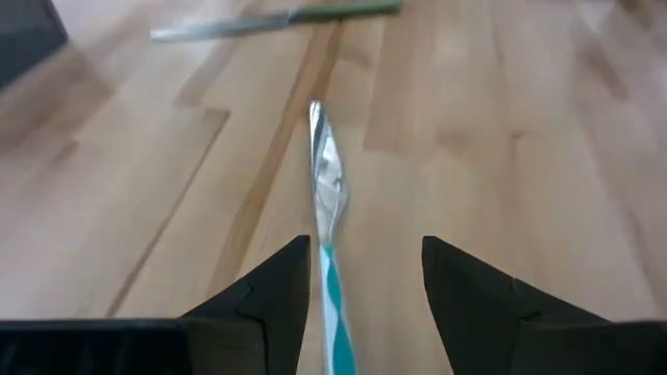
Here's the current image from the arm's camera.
Depth reading at the spot at pixel 595,221 (cm)? Digits only. 16.7
How far are the spot at pixel 592,76 and the spot at pixel 378,158 from each other (cm)? Digits only. 18.7
what is distance of the spot at pixel 32,272 to the camera
(in cm) Digits only. 14.7
